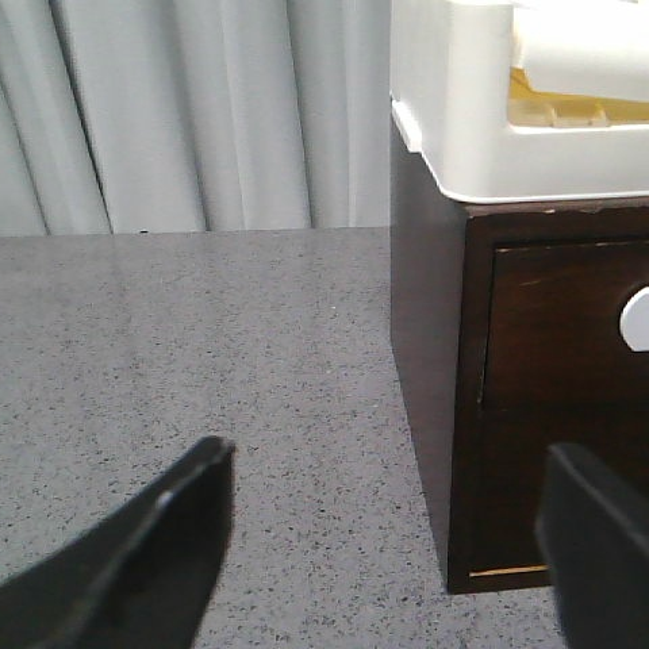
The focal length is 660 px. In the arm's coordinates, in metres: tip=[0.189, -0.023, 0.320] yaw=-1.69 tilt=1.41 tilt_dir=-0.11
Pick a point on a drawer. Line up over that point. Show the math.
Drawer: at (630, 357)
Spot straight below the gripper: below the picture
Offset right in the picture ≈ 0.104 m
Offset up in the picture ≈ 0.152 m
Picture right, in the arm's axes = (cos(yaw), sin(yaw)) = (cos(-1.69), sin(-1.69)) = (-0.119, -0.993)
Picture up, in the arm's axes = (-sin(yaw), cos(yaw)) = (0.993, -0.119)
Move = offset right × picture right + offset up × picture up = 0.104 × (-0.119, -0.993) + 0.152 × (0.993, -0.119) = (0.139, -0.121) m
Goal = tip + move = (0.189, -0.023) + (0.139, -0.121) = (0.328, -0.144) m
Distance to move = √(0.139² + (-0.121)²) = 0.184 m
Lined up already (within 0.02 m)? 0.184 ≥ 0.02, so no
